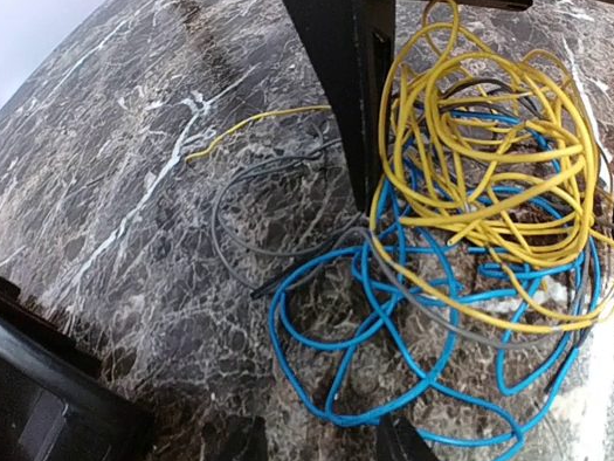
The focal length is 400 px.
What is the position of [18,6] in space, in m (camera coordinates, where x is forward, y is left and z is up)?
(0.398, 0.407, 0.309)

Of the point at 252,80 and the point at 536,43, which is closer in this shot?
the point at 536,43

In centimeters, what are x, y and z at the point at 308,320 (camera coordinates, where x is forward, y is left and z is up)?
(14.4, 0.0, -3.2)

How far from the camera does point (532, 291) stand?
122mm

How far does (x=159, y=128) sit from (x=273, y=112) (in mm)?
79

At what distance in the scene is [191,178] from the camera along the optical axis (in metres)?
0.202

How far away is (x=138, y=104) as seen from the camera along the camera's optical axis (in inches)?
10.41

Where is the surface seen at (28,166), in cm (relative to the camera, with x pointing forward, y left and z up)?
(27.5, 23.1, 5.1)

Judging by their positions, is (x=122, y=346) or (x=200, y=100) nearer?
(x=122, y=346)

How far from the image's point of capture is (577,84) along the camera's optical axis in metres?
0.166

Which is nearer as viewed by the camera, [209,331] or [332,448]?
[332,448]

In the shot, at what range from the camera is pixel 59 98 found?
1.079 feet

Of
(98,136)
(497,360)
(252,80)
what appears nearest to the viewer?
(497,360)

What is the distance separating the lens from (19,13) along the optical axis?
0.403 metres

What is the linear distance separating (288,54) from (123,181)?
0.130 m

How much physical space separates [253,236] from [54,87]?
34.4 cm

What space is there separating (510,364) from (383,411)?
44 millimetres

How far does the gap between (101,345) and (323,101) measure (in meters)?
0.165

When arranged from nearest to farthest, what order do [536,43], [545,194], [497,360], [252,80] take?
[497,360] → [545,194] → [536,43] → [252,80]

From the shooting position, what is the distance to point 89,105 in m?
0.294

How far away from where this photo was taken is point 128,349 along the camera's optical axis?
15.7 centimetres

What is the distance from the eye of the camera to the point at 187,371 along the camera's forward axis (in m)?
0.145

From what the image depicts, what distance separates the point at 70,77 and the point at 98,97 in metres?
0.103
